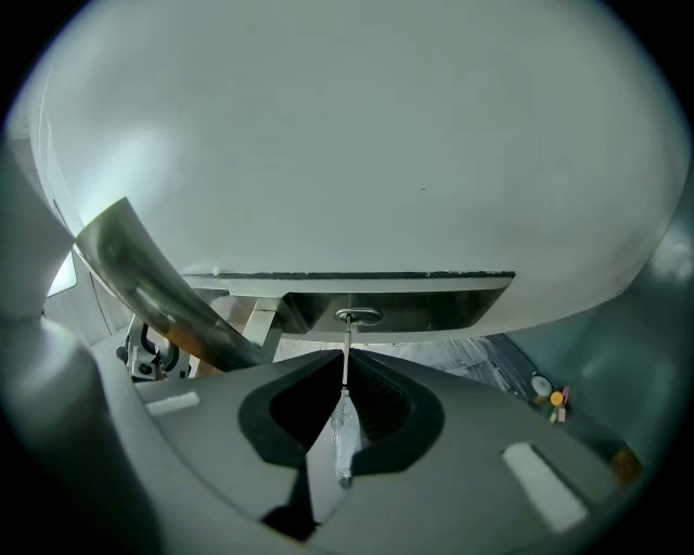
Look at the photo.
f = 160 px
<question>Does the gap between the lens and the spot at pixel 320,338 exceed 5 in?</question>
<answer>Yes.</answer>
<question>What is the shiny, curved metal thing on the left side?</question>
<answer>a metal handle</answer>
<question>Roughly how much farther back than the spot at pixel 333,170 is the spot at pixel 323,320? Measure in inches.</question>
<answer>2.9 in.</answer>
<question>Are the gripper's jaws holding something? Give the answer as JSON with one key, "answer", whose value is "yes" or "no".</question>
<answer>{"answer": "yes"}</answer>
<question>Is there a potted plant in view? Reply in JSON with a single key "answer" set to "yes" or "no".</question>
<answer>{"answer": "no"}</answer>
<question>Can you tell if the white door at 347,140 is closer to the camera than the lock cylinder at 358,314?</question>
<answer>Yes.</answer>
